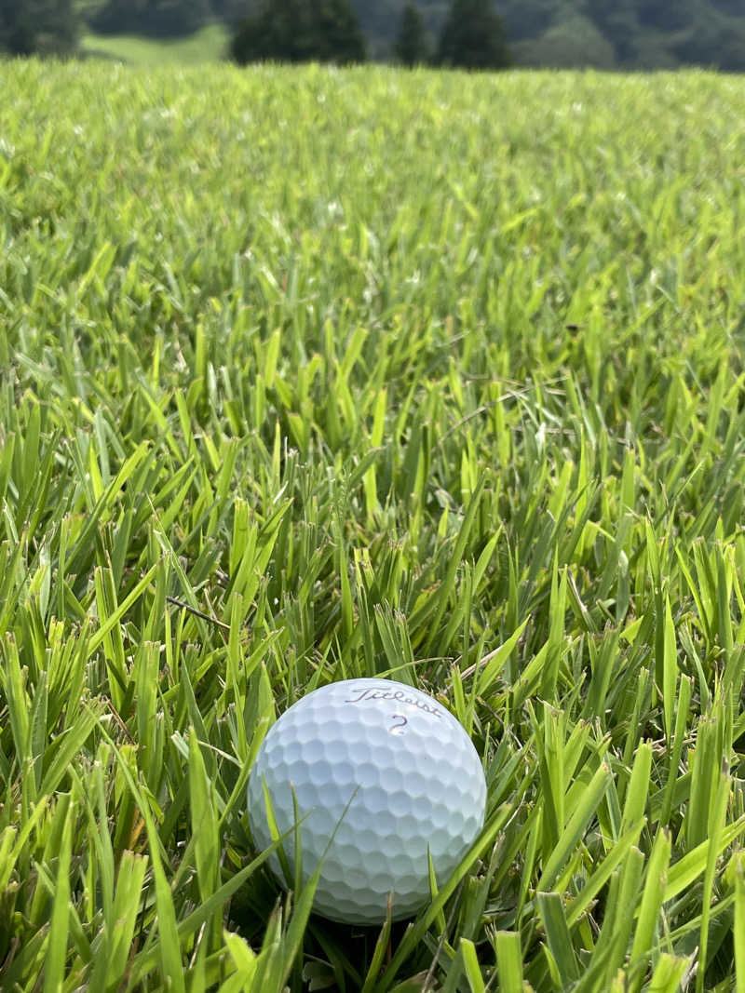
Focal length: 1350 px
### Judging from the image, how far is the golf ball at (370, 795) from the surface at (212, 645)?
My estimate is 0.064 metres.

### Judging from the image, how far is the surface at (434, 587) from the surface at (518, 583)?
My estimate is 0.020 metres.

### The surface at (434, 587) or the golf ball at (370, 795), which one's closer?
That would be the golf ball at (370, 795).

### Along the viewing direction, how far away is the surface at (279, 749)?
About 0.242 metres from the camera.

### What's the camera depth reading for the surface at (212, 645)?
0.287 metres or so.

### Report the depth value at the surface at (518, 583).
Roughly 0.304 metres.

